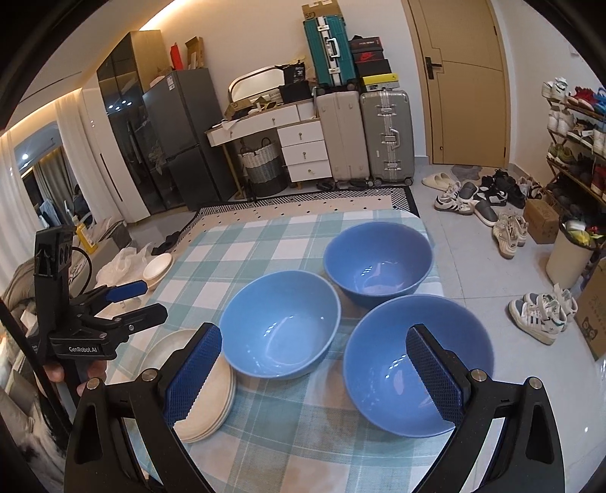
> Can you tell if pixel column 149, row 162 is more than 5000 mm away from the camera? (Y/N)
N
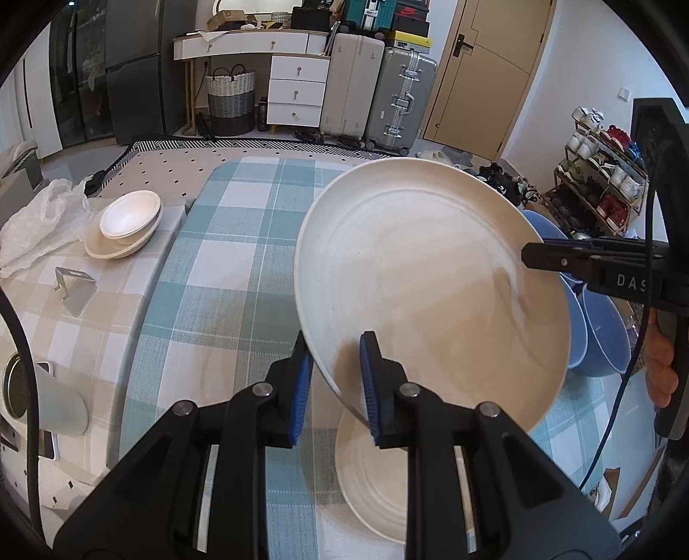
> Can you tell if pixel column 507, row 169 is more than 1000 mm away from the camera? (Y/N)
Y
